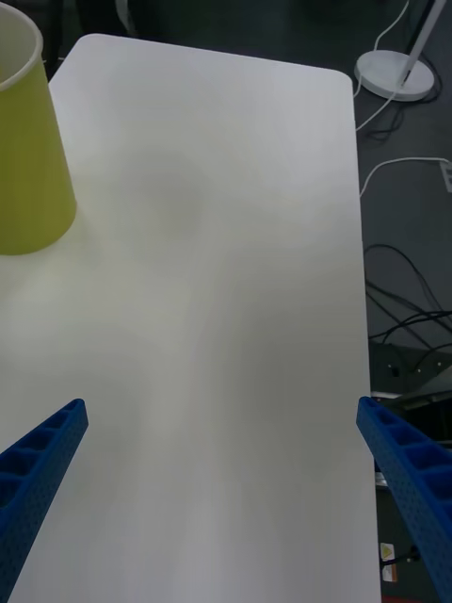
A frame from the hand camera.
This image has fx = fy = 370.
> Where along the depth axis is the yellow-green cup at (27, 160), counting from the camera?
It's roughly 16.0 in from the lens.
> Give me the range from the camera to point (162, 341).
It's 18.2 in away.
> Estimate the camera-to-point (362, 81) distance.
84.3 in, roughly.
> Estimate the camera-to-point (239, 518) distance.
Roughly 14.7 in.
